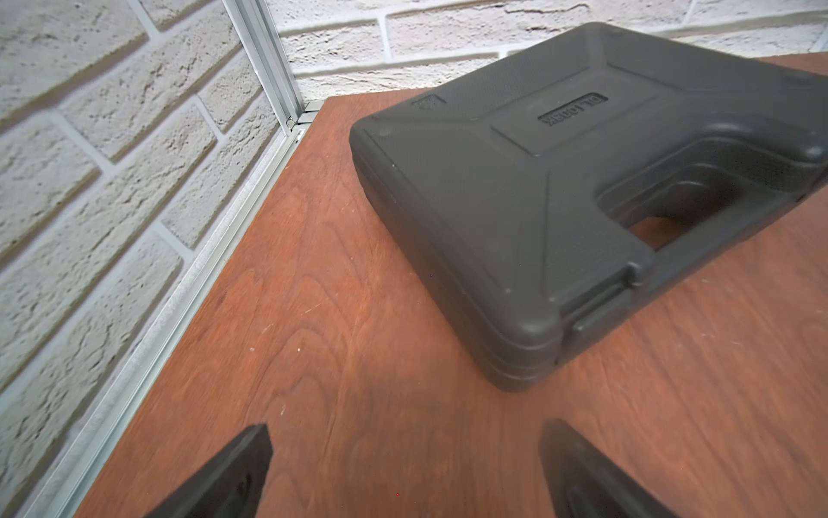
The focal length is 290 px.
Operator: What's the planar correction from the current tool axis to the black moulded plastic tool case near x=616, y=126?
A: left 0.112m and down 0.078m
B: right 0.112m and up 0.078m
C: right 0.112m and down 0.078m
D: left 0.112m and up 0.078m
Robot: B
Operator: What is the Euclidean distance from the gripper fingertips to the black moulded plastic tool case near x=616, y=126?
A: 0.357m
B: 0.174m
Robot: B
